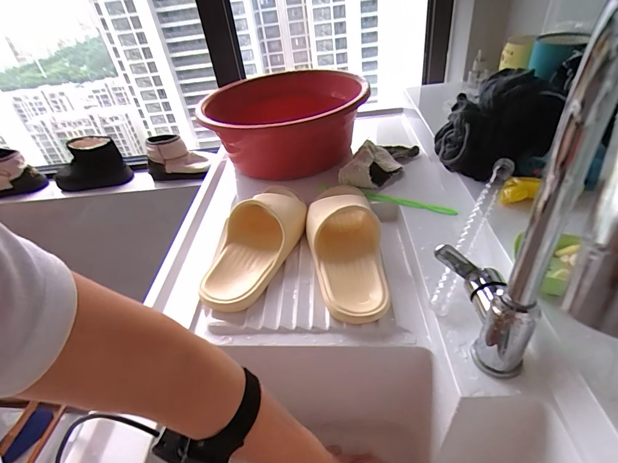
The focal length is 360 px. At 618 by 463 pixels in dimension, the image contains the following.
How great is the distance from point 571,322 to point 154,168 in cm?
114.4

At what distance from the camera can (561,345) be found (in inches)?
13.50

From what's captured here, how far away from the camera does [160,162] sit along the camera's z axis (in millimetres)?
1135

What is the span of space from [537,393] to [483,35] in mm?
859

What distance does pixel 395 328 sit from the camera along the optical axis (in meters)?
0.439

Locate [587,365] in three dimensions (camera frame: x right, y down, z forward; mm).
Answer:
(246, 118, 315)

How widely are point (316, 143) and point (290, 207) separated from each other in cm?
16.6

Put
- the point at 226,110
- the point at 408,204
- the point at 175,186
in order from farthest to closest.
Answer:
the point at 175,186 > the point at 226,110 > the point at 408,204

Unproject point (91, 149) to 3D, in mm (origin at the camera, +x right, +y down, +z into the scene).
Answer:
(-684, -259, 1118)

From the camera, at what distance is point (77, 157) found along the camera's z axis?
1.137 metres

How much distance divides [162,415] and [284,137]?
1.530ft

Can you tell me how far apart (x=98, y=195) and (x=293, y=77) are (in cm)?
78.3

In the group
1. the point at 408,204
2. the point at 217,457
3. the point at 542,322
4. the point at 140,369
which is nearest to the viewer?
the point at 140,369

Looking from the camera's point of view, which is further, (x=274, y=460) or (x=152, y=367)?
(x=274, y=460)

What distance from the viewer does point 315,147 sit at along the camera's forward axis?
2.149 ft

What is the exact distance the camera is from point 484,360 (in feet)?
1.167

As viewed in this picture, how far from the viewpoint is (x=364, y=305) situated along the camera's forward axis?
0.439 m

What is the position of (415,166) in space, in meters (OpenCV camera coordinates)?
(0.210, -0.129, 0.702)

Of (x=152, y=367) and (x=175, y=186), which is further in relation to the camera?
(x=175, y=186)

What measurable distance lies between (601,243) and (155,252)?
53.35 inches

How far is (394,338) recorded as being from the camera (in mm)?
431

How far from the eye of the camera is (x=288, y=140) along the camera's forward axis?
62.2 cm

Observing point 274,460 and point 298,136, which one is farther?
point 298,136
